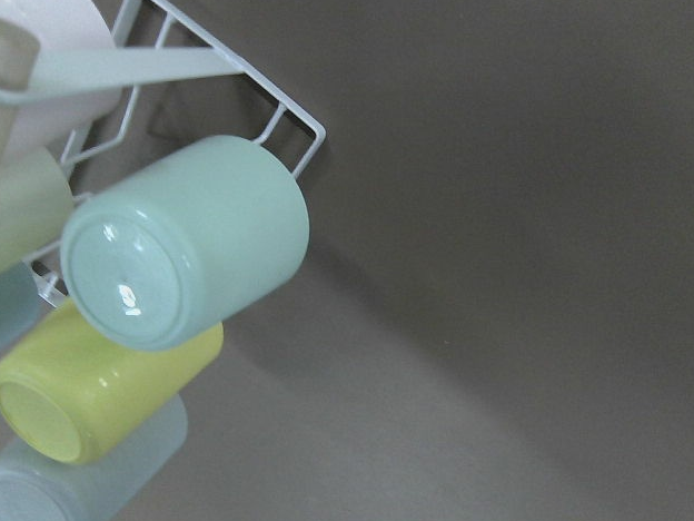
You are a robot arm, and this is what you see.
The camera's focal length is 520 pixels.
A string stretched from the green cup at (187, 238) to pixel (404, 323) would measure 19.6 centimetres.
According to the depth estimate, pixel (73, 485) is 23.9 centimetres from the camera.
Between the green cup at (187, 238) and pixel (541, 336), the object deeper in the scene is pixel (541, 336).
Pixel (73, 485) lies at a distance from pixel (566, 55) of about 31.9 centimetres.
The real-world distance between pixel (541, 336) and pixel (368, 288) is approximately 11.2 centimetres.
